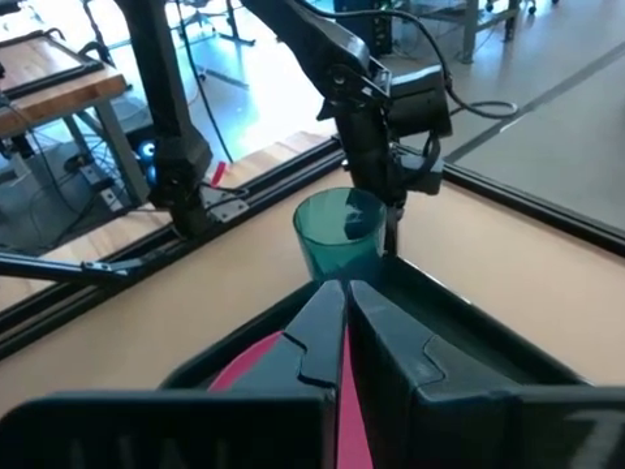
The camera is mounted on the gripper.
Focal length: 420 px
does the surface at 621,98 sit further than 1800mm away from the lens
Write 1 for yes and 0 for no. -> 1
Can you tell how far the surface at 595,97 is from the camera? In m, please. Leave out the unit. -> 2.776
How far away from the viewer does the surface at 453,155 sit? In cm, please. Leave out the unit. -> 240.0
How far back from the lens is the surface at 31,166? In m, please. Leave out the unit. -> 2.440
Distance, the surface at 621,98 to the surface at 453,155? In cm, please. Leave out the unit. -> 132.4
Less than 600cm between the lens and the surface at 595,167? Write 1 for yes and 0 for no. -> 1
